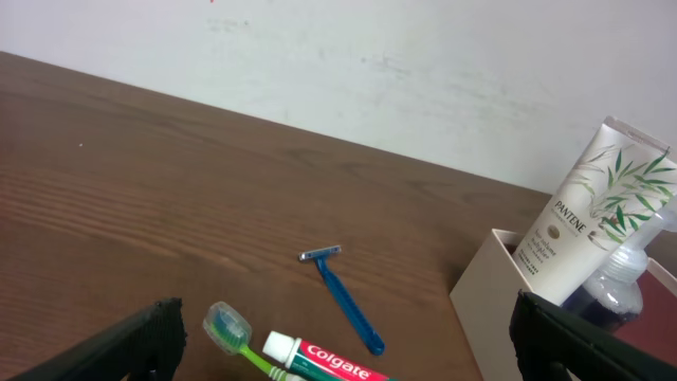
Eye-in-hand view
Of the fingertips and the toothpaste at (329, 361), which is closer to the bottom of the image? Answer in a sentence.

The toothpaste at (329, 361) is nearer the bottom of the image than the fingertips.

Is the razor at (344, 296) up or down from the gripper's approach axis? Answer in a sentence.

In gripper coordinates, the vertical direction toward the razor at (344, 296) is down.

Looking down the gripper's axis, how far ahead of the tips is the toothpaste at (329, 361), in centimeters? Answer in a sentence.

The axial distance from the jaws to the toothpaste at (329, 361) is 9.5 cm.

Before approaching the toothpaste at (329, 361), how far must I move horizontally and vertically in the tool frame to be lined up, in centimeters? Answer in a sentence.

To center the toothpaste at (329, 361) on the tool axis, the gripper moves 0.8 cm left and 14.5 cm down.

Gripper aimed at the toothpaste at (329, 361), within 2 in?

No

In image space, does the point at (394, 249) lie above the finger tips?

Yes.

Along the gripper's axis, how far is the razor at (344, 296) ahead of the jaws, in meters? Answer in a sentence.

Projected onto the approach axis, the distance from the fingertips to the razor at (344, 296) comes to 0.169 m.

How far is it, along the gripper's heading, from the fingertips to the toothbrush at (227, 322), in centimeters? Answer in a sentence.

Measured along the approach axis, the fingertips are short of the toothbrush at (227, 322) by 11.1 cm.

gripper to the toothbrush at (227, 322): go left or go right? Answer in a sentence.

The side of the gripper that the toothbrush at (227, 322) is on is the left.

